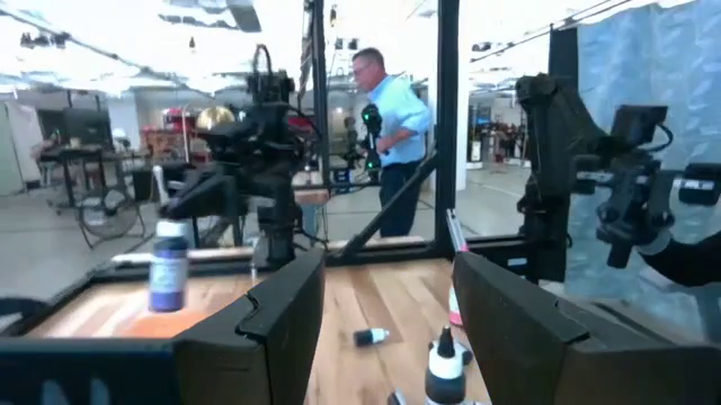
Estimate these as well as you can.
gripper opening for the purple-capped bottle = 4 cm.
the purple-capped bottle tip-to-tip length = 9 cm.
distance camera to the purple-capped bottle = 37 cm.
